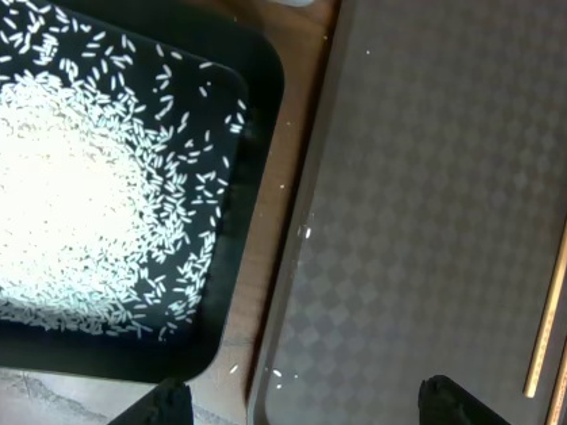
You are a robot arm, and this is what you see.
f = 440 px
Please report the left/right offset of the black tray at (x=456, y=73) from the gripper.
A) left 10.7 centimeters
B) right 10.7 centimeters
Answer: B
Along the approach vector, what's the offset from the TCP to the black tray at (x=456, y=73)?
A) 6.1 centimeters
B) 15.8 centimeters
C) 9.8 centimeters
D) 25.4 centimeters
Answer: D
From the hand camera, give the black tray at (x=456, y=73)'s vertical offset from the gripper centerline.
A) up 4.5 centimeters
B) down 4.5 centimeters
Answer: A
